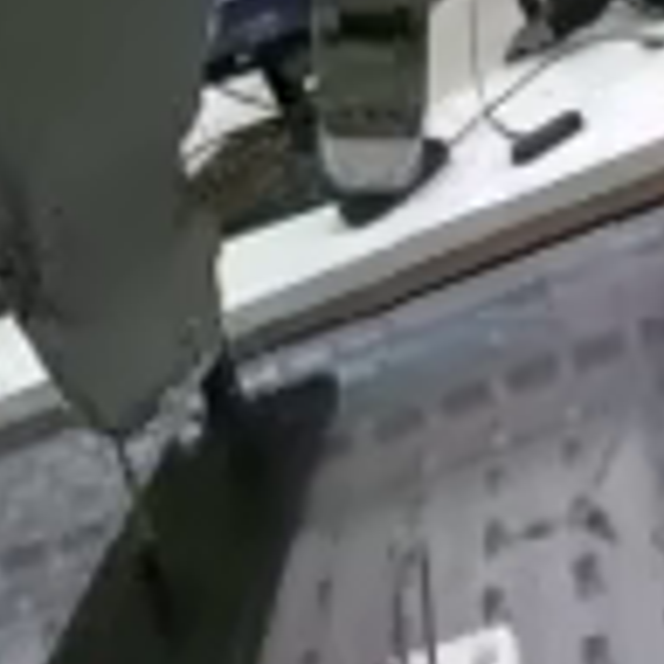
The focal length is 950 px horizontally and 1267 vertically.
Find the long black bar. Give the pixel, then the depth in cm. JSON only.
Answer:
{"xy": [155, 660], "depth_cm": 28.5}

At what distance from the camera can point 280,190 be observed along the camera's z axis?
893 mm

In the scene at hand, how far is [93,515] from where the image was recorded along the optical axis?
40.3cm

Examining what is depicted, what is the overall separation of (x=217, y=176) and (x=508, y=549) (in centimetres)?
81.5

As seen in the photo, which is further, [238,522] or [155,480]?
[155,480]

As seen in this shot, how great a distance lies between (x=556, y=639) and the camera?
0.757 ft

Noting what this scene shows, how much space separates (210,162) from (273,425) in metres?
0.790

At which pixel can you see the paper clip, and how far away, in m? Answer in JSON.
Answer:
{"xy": [425, 605], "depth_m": 0.262}

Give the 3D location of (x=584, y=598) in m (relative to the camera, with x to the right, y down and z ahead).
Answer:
(0.063, 0.051, 0.237)

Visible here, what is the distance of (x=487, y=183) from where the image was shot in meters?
0.735

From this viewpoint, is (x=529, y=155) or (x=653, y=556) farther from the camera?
(x=529, y=155)

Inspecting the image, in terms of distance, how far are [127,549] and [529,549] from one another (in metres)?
0.145

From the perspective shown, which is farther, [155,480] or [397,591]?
[155,480]

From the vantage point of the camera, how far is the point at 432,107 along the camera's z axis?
38.91 inches

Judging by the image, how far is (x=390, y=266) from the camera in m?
0.721

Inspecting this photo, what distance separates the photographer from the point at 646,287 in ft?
1.140

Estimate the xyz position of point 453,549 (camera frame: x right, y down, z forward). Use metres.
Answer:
(0.035, 0.047, 0.277)

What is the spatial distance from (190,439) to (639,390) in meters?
0.177

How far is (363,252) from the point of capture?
2.393 ft
